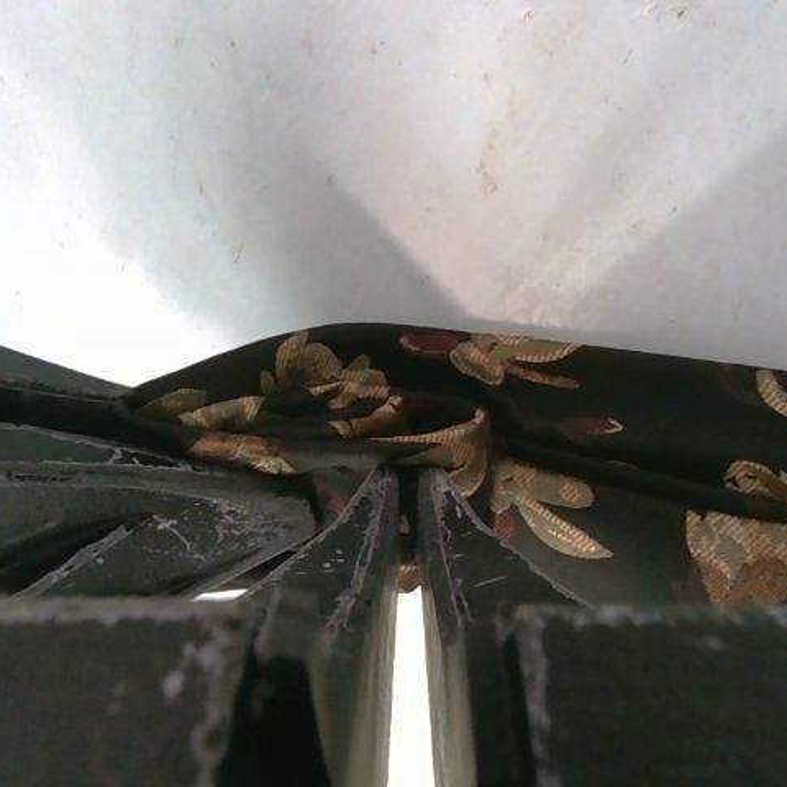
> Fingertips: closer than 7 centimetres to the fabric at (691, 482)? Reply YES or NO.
YES.
